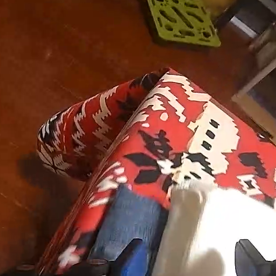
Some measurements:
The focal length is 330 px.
What's the z-distance of the spot at pixel x=132, y=96 from the camera?
A) 62.0 cm B) 43.0 cm
B)
What's the z-distance of the folded white garment @ x=264, y=225 from the camera?
A) 20.0 cm B) 38.6 cm
A)
What's the z-distance of the spot at pixel x=142, y=137 from the camera?
A) 58.2 cm B) 15.2 cm C) 113.9 cm D) 29.7 cm
D)
What's the z-distance of the spot at pixel x=25, y=143 from the camera?
A) 80.4 cm B) 38.8 cm
A)
What's the z-distance of the spot at pixel x=149, y=147 from the camera?
A) 29.6 cm B) 18.9 cm
A)
What's the z-distance of the spot at pixel x=20, y=143 from the camera?
A) 80.0 cm B) 131.4 cm
A)
How far off is the spot at pixel x=158, y=121 from whoever took this picture?
A) 16.0 cm B) 8.0 cm C) 31.8 cm
C)
What's the range from the camera to the spot at pixel x=50, y=232?
A) 71.9 cm B) 50.1 cm C) 35.0 cm D) 103.0 cm
A)
